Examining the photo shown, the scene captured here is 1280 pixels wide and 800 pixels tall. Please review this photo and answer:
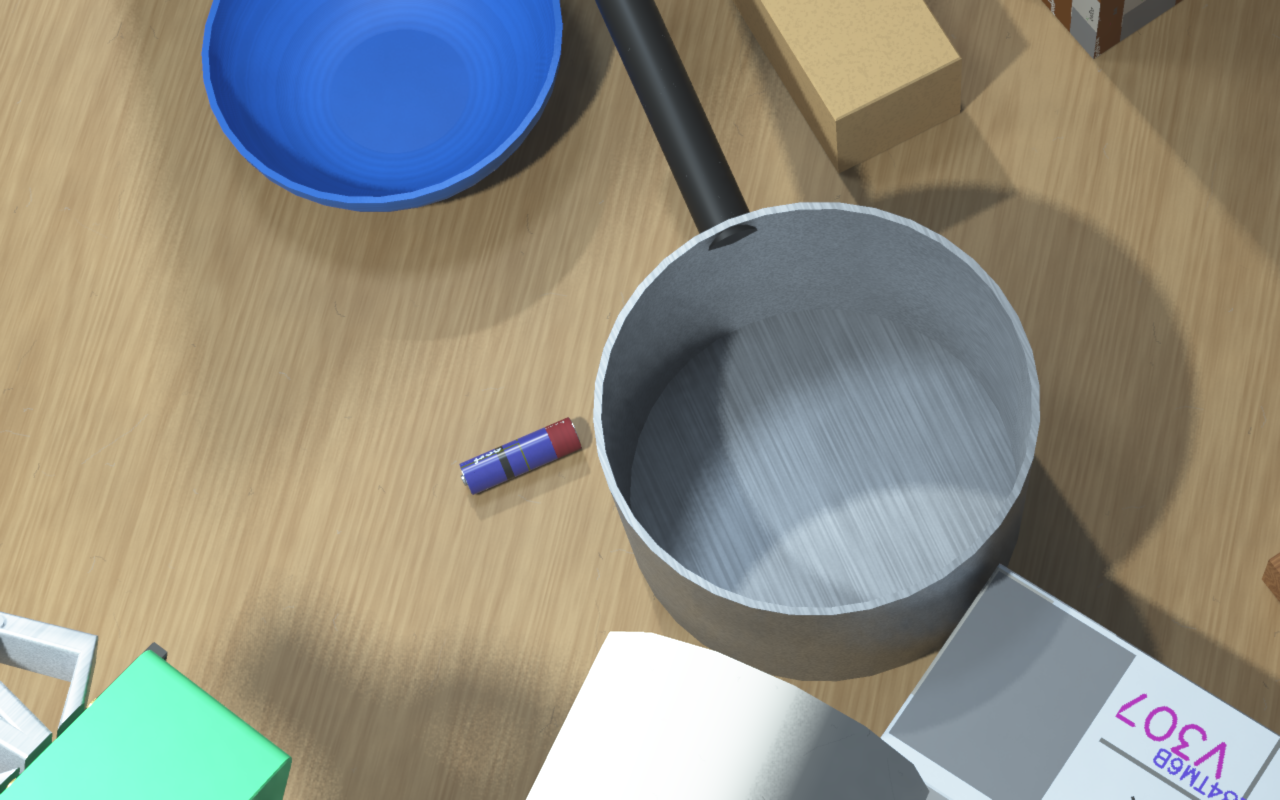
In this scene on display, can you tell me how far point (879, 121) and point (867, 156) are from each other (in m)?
0.027

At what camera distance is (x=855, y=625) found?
102.7 centimetres

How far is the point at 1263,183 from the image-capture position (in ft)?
3.817

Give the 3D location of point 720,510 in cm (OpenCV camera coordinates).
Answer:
(3.3, 4.5, 112.6)

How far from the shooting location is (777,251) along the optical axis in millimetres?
1104

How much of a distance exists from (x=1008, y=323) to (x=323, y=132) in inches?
13.14

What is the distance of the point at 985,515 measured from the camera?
1.114m

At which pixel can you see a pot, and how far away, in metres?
[807, 413], 1.138 metres

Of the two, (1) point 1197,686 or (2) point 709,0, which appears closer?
(1) point 1197,686

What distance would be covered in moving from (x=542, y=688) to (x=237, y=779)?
331 millimetres

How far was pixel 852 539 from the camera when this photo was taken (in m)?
1.116

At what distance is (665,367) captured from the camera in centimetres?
113.5

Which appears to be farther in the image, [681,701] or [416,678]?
[416,678]

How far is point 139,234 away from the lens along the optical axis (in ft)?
3.949

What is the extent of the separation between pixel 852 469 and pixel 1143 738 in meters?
0.178

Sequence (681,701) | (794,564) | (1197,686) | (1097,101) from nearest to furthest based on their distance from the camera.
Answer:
(681,701) < (1197,686) < (794,564) < (1097,101)

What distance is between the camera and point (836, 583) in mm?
1109

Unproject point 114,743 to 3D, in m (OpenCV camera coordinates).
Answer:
(-0.150, 0.098, 0.784)

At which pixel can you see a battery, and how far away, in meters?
(520, 456), 1.132 meters
